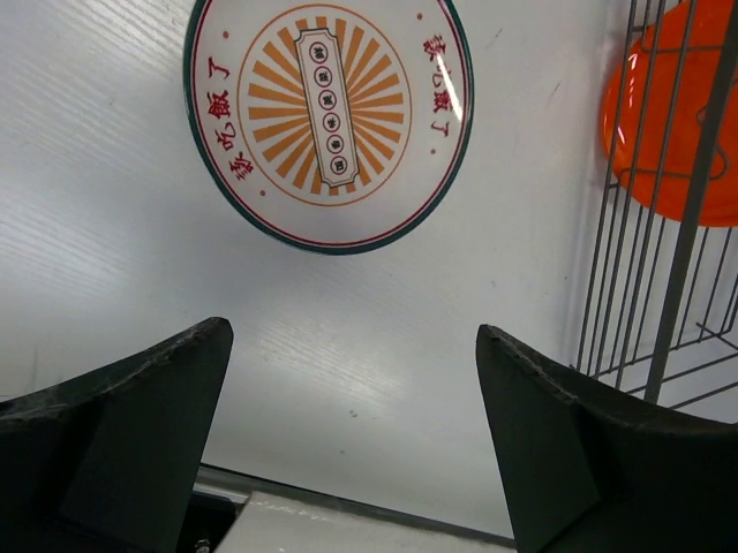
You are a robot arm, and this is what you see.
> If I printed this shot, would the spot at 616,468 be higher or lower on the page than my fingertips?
lower
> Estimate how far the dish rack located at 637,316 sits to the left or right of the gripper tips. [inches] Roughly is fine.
11 inches to the right
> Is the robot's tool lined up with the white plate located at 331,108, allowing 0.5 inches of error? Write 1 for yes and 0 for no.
0
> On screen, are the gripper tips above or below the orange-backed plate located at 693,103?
below
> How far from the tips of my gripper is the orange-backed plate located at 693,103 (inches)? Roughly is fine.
12 inches
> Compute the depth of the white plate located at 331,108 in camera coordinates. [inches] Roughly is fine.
11 inches
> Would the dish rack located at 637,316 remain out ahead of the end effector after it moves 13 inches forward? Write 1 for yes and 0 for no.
0
